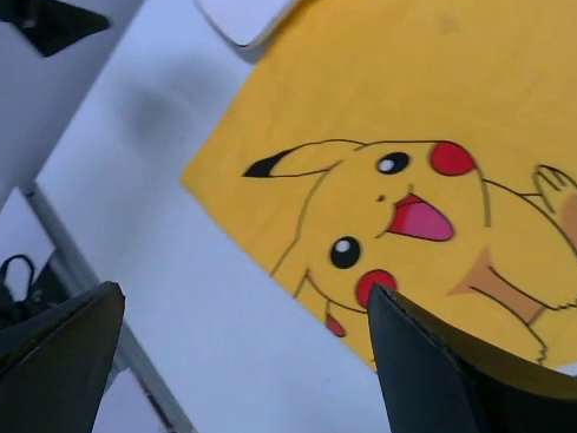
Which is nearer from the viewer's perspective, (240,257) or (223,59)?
(240,257)

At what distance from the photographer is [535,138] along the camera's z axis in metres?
0.351

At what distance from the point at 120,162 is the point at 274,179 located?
0.263 meters

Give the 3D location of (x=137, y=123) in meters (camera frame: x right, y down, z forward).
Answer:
(-0.205, -0.126, 0.622)

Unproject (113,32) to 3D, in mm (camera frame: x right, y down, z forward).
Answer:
(-283, -297, 745)

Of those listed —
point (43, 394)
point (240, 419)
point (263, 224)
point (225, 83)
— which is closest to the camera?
point (43, 394)

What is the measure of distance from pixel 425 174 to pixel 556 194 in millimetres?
95

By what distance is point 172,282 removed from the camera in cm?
50.6

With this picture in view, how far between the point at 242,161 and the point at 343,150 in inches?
4.70

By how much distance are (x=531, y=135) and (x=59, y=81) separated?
2.217 feet

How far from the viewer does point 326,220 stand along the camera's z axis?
424 mm

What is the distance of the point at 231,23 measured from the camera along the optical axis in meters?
0.559

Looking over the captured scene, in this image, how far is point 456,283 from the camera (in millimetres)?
351

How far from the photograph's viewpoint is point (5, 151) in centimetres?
72.0

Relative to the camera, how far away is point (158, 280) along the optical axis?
518 millimetres

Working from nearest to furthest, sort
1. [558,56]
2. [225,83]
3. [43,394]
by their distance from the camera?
1. [43,394]
2. [558,56]
3. [225,83]

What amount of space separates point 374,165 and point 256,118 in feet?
0.509

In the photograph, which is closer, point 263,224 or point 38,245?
point 263,224

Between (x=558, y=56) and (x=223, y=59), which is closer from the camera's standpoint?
(x=558, y=56)

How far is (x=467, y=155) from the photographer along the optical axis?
37.4cm

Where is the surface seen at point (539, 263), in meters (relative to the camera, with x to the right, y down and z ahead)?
(0.174, 0.033, 0.326)

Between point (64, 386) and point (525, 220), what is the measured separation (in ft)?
1.072

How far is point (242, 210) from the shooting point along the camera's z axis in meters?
0.479
